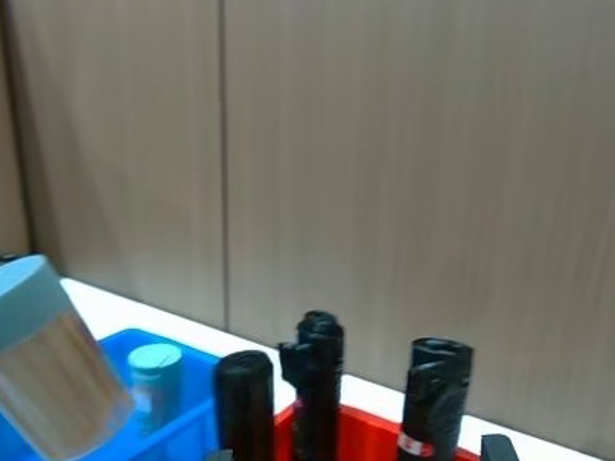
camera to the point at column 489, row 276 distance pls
59.0 centimetres
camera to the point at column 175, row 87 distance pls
75.9 centimetres
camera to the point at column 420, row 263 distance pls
62.9 centimetres
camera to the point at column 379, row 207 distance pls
64.2 centimetres
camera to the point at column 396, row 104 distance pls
60.7 centimetres
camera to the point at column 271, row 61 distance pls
67.8 centimetres
